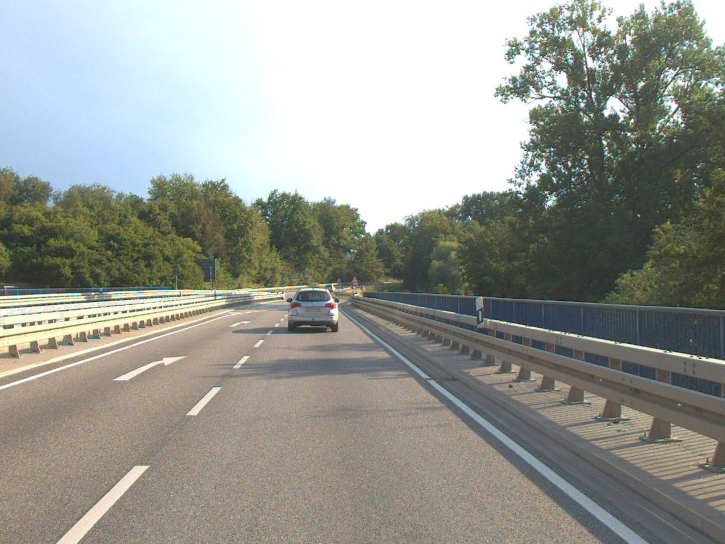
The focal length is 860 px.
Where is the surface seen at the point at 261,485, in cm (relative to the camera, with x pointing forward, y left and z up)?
(663, 78, -157)

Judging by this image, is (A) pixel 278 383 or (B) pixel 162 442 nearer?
(B) pixel 162 442

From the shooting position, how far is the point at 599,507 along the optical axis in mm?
6184

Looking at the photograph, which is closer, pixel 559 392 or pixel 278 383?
pixel 559 392

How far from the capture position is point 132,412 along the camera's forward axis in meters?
10.2

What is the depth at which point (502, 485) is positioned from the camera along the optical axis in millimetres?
6825

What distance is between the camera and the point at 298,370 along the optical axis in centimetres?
1521

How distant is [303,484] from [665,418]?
3685mm

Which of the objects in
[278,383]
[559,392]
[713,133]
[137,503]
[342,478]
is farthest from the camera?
[713,133]

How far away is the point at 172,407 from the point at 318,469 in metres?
3.90

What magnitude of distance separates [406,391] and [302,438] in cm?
396

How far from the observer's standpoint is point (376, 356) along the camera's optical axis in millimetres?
18443

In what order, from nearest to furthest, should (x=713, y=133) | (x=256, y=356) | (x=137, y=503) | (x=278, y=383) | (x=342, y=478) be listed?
1. (x=137, y=503)
2. (x=342, y=478)
3. (x=278, y=383)
4. (x=256, y=356)
5. (x=713, y=133)

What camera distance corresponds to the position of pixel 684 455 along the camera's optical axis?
24.4 feet

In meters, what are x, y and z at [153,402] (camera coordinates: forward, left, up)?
(11.07, 2.70, -1.61)

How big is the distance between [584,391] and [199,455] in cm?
534

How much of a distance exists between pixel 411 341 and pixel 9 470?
51.7 ft

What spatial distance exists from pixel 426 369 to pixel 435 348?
146 inches

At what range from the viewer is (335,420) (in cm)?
987

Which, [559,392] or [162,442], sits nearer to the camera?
[162,442]

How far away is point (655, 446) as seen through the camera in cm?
791

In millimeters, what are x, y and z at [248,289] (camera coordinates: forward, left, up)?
(78394, 10373, -1554)

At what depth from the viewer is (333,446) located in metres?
8.29
